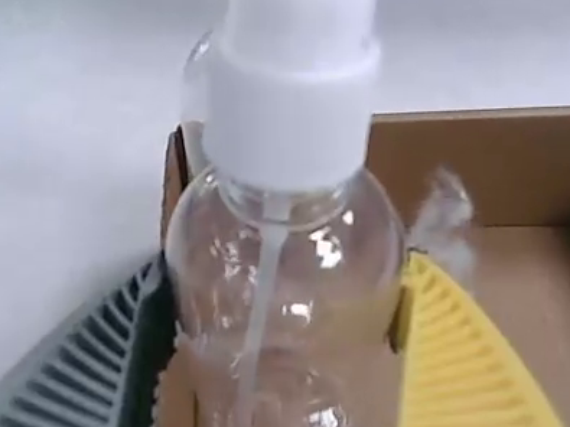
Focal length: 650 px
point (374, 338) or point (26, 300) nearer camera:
point (374, 338)
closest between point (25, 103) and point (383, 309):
point (383, 309)
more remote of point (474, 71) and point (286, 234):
point (474, 71)
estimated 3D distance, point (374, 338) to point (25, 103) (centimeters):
23
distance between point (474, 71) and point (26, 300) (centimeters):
23
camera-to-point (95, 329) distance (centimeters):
11
